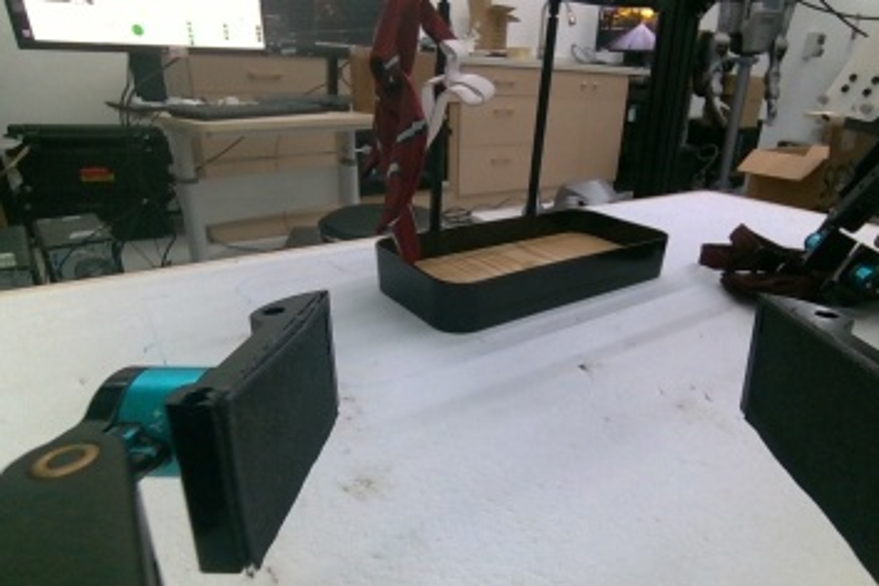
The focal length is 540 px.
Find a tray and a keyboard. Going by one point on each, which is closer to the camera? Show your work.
Tray: at (445, 289), depth ≈ 28.7 cm
Keyboard: at (192, 112), depth ≈ 128.7 cm
Comparison: 28.7 < 128.7
Closer: tray
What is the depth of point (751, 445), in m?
0.213
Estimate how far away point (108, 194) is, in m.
2.327
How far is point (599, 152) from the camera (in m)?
3.674
